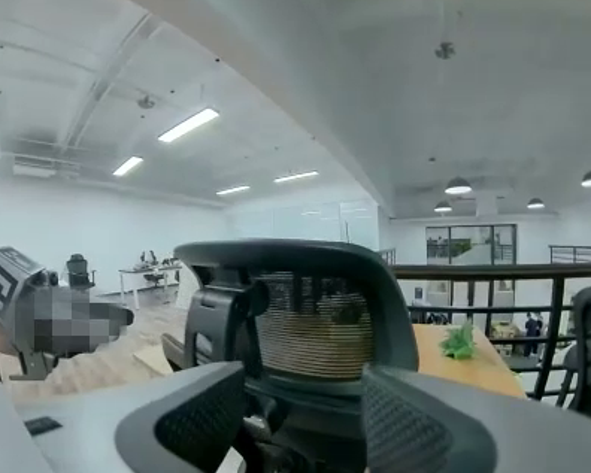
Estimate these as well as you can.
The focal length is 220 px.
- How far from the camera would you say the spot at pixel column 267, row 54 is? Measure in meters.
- Close to 1.044 meters.
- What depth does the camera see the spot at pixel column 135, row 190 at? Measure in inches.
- Depth: 207.0 inches.
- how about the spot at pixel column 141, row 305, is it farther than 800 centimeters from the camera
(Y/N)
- N.
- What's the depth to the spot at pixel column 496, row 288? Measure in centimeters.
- It's about 534.5 centimeters away.
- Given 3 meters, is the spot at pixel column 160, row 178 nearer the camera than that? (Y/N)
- N.
